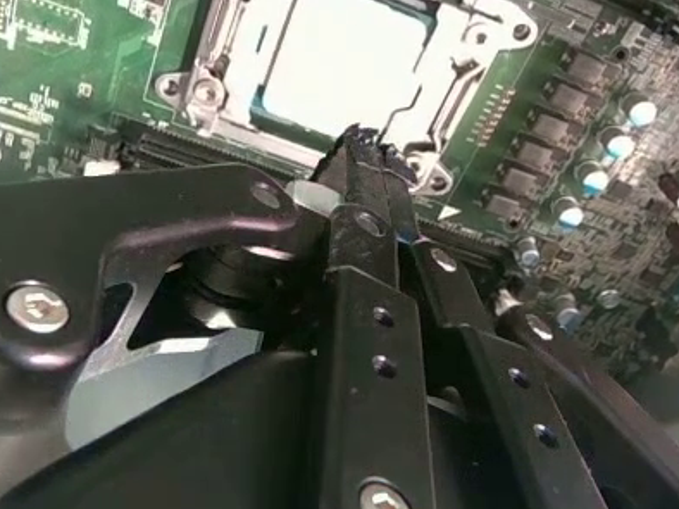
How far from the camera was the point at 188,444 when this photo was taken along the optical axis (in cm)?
6.9

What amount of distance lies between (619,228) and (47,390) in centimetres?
21.8

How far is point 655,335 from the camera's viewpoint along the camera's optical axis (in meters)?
0.26

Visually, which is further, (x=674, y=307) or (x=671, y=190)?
(x=674, y=307)

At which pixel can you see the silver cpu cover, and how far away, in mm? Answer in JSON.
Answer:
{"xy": [219, 2], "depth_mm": 191}

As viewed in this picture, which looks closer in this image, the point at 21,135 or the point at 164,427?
the point at 164,427

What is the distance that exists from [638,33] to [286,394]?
17.5 centimetres

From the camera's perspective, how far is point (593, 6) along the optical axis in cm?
19.8

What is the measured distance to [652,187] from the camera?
23.4cm

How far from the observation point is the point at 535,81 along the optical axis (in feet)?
0.69

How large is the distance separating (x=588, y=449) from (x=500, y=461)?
0.03 m

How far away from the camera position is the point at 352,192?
13.3 cm

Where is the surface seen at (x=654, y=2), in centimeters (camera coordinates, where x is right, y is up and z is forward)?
(9.0, 7.2, 19.3)

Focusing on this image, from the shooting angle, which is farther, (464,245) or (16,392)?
(464,245)

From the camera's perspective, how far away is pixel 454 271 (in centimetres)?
12.4

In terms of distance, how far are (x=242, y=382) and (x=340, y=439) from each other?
1.6 centimetres

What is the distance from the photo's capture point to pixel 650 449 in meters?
0.10

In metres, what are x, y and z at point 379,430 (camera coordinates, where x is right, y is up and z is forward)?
(0.004, -0.018, 0.073)
